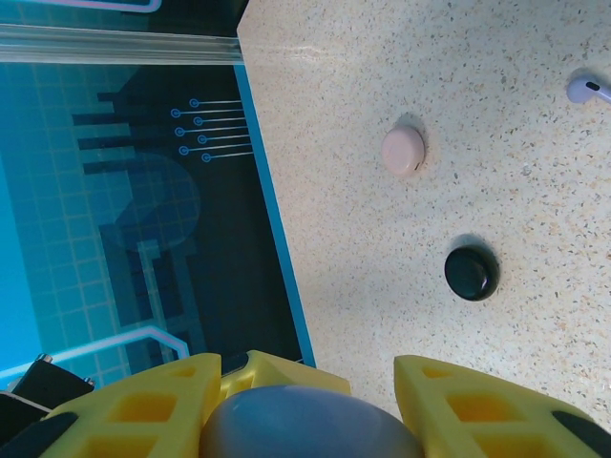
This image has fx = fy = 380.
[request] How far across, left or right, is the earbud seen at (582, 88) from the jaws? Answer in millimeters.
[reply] Should be 166 mm right.
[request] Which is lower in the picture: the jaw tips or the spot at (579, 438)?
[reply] In the picture, the spot at (579, 438) appears lower than the jaw tips.
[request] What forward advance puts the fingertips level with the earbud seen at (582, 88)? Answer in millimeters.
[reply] Estimated 175 mm.
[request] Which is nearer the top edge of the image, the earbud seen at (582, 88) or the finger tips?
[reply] The earbud seen at (582, 88) is closer to the top edge than the finger tips.
